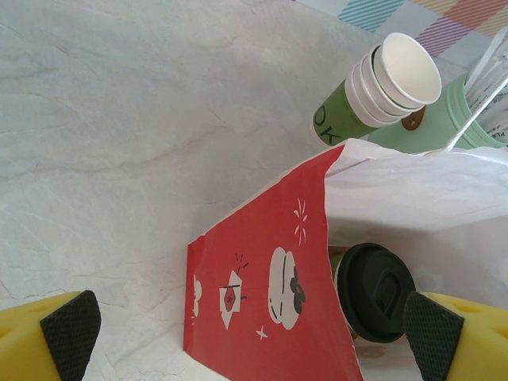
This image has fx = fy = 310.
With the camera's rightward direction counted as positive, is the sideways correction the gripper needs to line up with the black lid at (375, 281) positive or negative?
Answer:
positive
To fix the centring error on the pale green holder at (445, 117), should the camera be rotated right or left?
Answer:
right
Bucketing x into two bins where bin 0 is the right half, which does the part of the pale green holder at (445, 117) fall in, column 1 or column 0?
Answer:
column 0
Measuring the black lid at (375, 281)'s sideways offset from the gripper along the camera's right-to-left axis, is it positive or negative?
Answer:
negative
